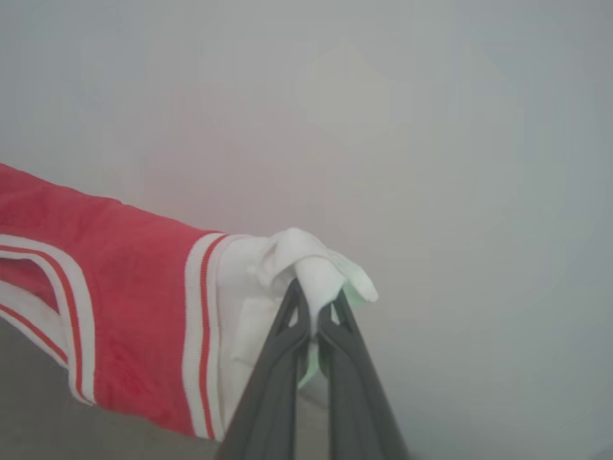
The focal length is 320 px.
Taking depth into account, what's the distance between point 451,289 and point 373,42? roughly 23 centimeters
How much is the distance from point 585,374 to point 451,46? roughly 33 centimeters
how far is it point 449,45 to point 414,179 roughly 10 centimeters
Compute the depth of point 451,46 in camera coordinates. roughly 23 centimeters
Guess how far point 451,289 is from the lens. roughly 30 centimeters
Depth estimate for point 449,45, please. roughly 23 centimeters
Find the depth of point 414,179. roughly 27 centimeters
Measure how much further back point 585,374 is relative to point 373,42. roughly 6 centimeters
